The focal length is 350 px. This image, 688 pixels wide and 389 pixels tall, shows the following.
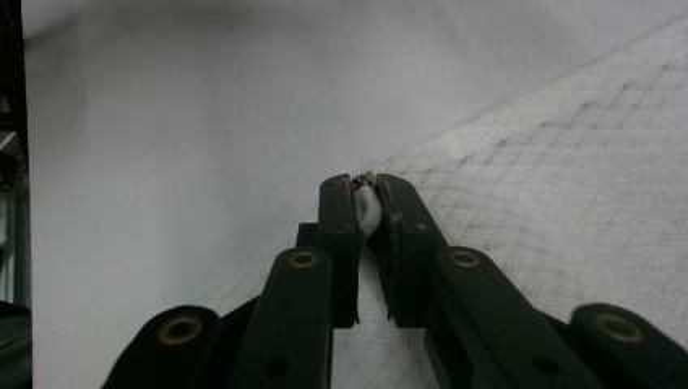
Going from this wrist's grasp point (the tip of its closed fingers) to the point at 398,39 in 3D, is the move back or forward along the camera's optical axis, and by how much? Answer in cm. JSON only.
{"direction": "forward", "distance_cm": 2.8}

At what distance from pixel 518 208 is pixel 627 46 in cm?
7.2

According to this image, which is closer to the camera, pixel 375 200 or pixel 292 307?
pixel 292 307

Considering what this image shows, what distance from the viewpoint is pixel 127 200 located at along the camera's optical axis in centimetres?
14.0

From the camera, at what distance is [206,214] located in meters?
0.13

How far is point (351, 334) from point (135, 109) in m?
0.14

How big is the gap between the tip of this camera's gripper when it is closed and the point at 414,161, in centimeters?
2.4

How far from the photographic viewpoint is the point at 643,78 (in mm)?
112

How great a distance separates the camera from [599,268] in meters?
0.10

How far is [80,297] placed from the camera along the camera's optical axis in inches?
5.05

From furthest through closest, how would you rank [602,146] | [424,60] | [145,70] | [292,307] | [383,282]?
[145,70] > [424,60] > [602,146] > [383,282] > [292,307]

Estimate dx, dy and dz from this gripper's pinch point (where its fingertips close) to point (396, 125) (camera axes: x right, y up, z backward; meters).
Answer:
(0.010, 0.031, -0.013)

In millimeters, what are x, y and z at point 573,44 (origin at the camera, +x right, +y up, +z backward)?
(82, 53, -124)

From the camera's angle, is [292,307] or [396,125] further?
[396,125]

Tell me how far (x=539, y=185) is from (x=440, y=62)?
5.9cm

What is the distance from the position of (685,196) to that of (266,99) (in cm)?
13.9

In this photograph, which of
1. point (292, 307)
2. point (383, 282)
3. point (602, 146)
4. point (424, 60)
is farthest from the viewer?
point (424, 60)

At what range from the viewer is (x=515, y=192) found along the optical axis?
10.7cm

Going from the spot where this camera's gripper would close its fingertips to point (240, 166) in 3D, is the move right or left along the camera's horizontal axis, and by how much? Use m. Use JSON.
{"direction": "left", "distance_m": 0.048}

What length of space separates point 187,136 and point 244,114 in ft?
0.09

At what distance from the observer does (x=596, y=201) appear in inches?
3.98

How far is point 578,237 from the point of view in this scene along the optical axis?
0.10 meters

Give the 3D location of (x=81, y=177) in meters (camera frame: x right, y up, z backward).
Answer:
(-0.112, 0.007, -0.150)

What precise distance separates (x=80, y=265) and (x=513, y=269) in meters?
0.15

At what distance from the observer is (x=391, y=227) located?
3.05 inches

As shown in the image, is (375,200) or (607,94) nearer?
(375,200)

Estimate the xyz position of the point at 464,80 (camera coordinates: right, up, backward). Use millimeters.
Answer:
(44, 41, -128)
